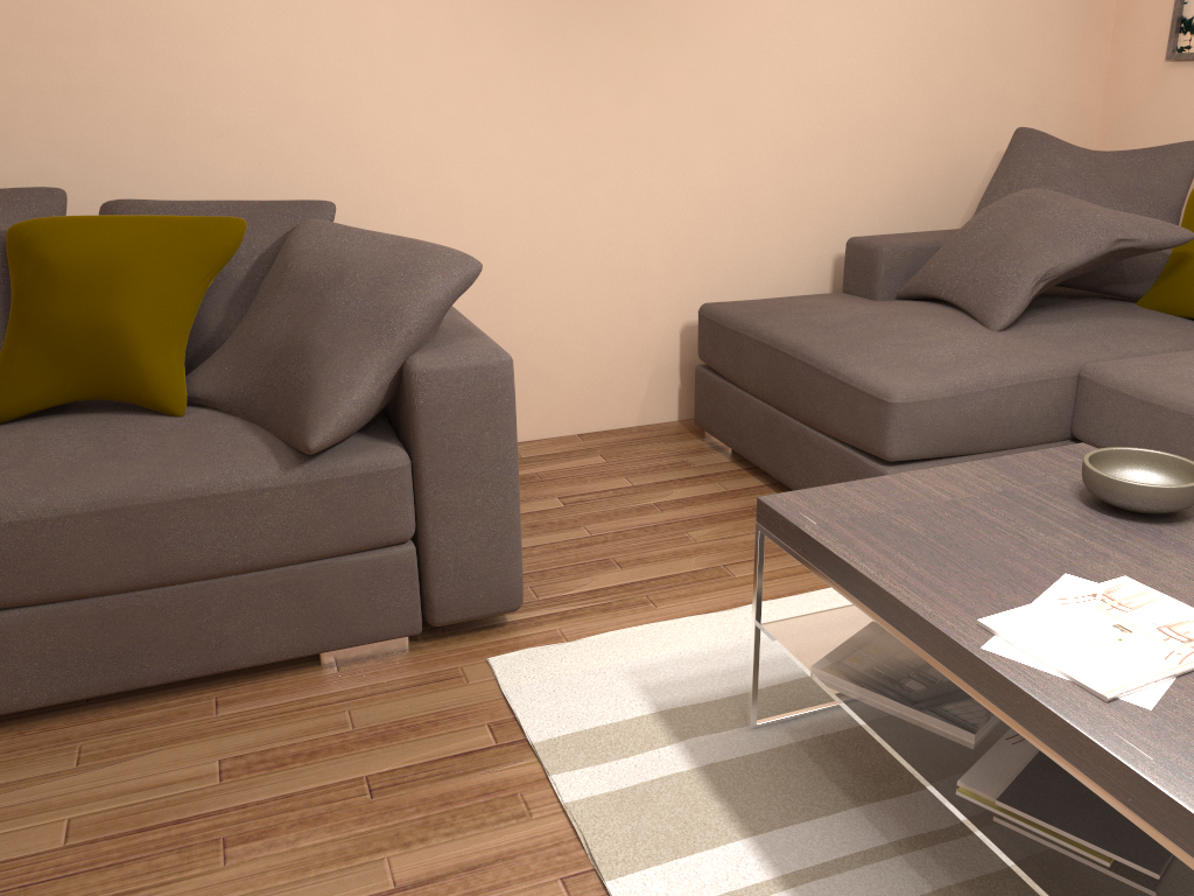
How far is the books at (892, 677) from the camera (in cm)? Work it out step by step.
Opposite edges: (840, 644), (974, 748)
True size ≈ 32.7 cm
Size in the image = sqrt((974 - 840)^2 + (748 - 644)^2) = 170 px
Focal length ≈ 1030 px
Distance from the camera = focal length * true size / size in the image = 1030 * 32.7 / 170 = 198.1 cm
